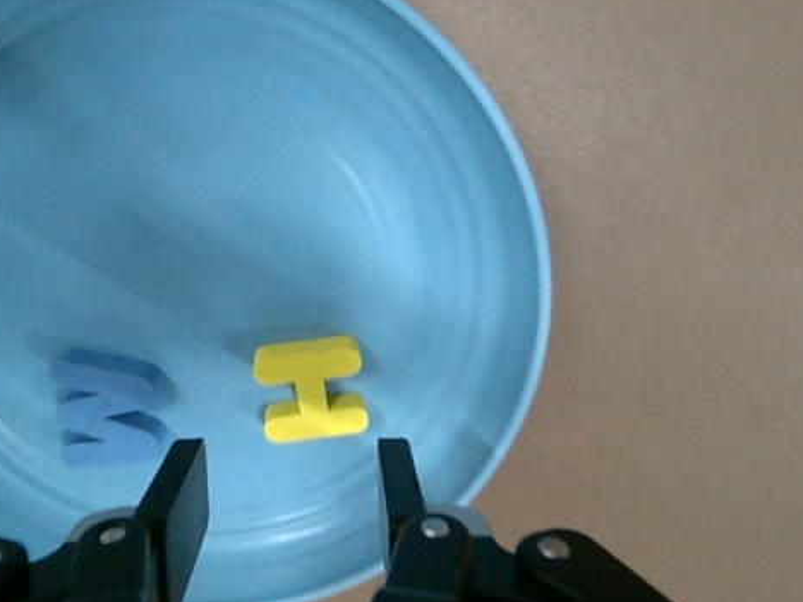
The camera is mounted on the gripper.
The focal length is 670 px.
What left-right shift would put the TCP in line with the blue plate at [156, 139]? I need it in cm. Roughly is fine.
4cm to the left
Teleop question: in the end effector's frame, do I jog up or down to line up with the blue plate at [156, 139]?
up
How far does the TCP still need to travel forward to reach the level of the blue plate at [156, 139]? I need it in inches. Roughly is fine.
1in
